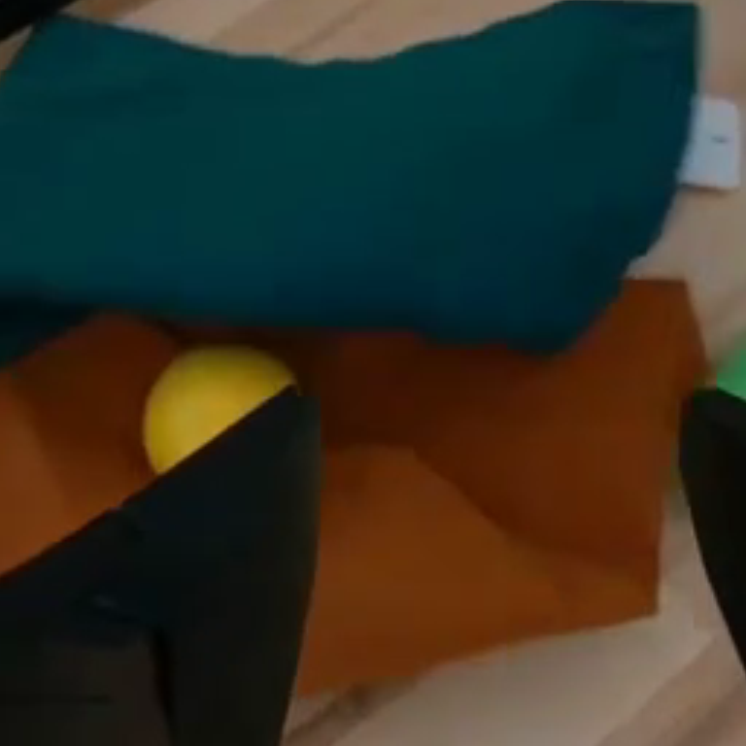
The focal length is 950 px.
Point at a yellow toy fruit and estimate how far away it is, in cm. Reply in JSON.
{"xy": [214, 400], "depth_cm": 24.4}
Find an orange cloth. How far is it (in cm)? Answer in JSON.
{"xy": [444, 473], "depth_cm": 27.2}
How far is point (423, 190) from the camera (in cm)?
25.7
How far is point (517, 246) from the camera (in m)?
0.251
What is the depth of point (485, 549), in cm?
24.9
